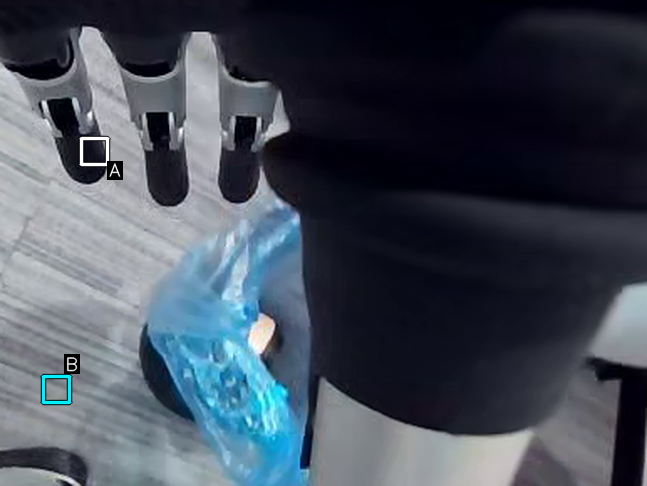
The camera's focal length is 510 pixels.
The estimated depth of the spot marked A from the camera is 6.5 inches.
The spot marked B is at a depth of 19.1 inches.
